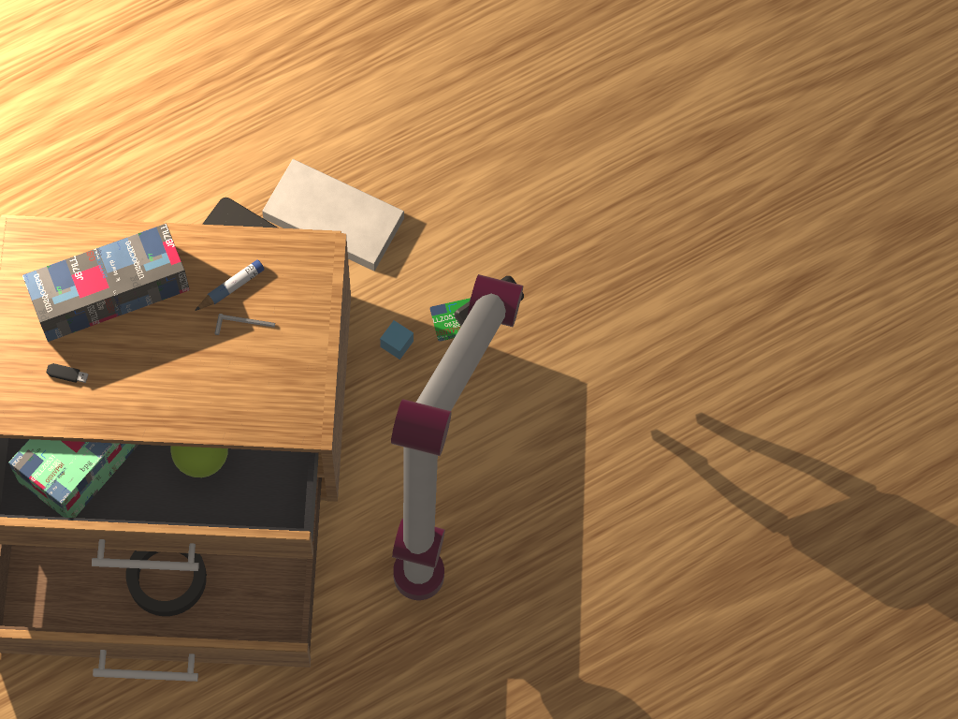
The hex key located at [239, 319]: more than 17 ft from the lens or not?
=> No.
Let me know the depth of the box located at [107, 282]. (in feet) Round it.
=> 10
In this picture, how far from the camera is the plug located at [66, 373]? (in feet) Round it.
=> 10
